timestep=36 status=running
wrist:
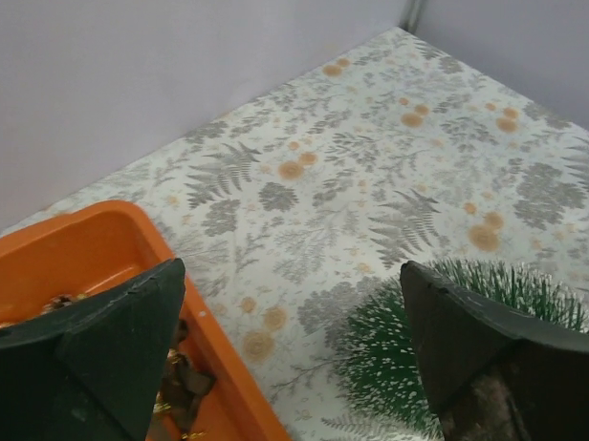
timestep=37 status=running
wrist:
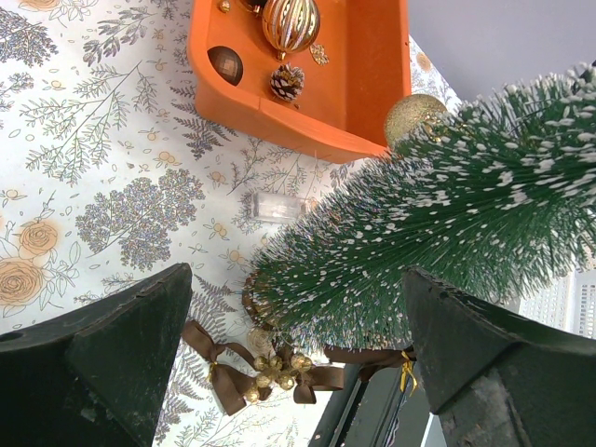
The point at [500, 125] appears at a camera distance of 130mm.
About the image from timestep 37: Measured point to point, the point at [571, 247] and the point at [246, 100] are 277mm apart.
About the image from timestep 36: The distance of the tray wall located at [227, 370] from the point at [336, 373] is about 157mm.
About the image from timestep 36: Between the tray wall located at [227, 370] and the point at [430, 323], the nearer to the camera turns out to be the point at [430, 323].
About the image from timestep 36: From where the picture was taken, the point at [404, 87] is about 754mm away.
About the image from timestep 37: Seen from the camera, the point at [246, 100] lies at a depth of 333mm.
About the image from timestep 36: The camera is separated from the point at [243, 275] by 505mm.
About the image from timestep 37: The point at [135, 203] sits 364mm from the camera.
